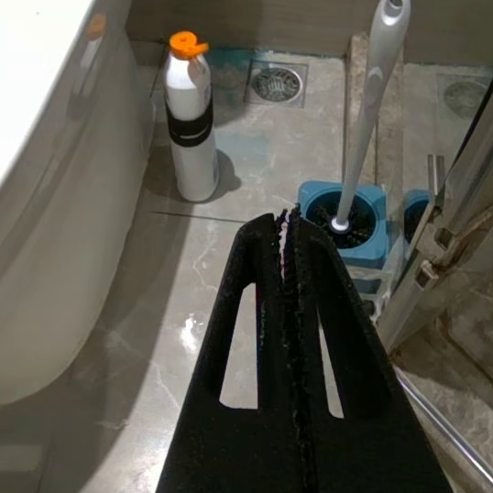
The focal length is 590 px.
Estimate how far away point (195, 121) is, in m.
0.734
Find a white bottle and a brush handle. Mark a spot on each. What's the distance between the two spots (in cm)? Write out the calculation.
White bottle: pixel (188, 71), depth ≈ 68.1 cm
Brush handle: pixel (391, 16), depth ≈ 43.4 cm
Offset in the image plane ≈ 16.9 cm
Depth offset = 68.1 − 43.4 = 24.7 cm
Distance = √(offset in the image plane² + depth offset²) = √(16.9² + 24.7²) = 29.9 cm
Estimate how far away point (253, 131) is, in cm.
95.1
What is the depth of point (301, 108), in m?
0.975
